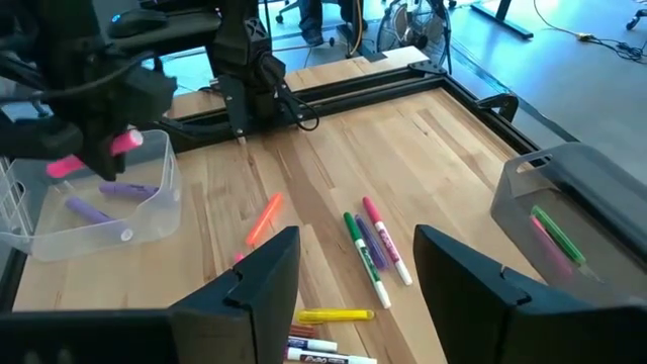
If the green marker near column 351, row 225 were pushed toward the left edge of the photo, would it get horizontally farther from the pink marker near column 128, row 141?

no

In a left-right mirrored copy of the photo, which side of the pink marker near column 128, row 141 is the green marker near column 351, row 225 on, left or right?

left

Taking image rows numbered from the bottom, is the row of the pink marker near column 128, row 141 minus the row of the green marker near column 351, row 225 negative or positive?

positive

